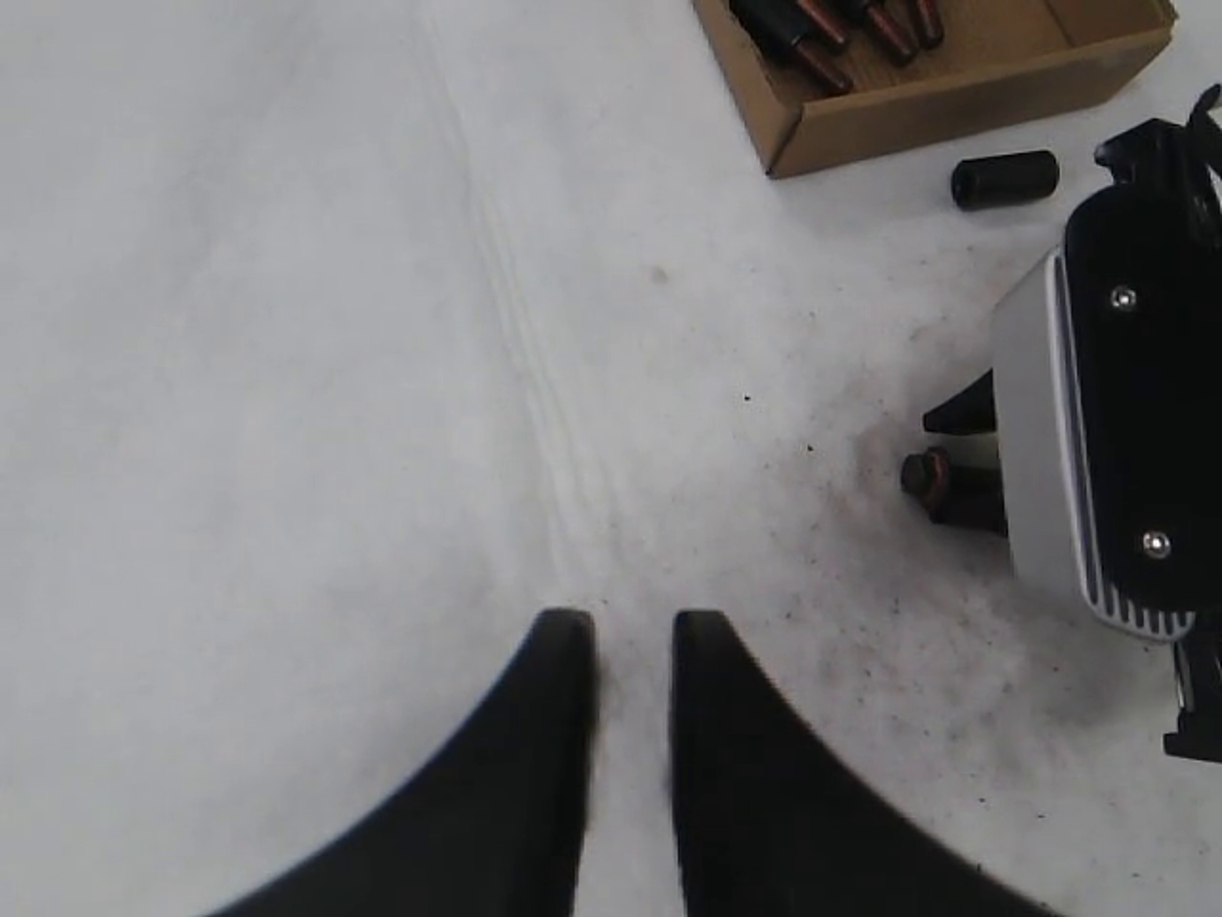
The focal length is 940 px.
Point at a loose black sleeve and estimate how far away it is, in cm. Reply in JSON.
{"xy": [1007, 176], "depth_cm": 34.7}
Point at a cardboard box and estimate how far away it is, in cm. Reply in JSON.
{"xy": [955, 106], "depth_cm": 34.6}
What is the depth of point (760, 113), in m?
0.340
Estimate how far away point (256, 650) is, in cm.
27.5
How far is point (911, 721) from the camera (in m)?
0.288
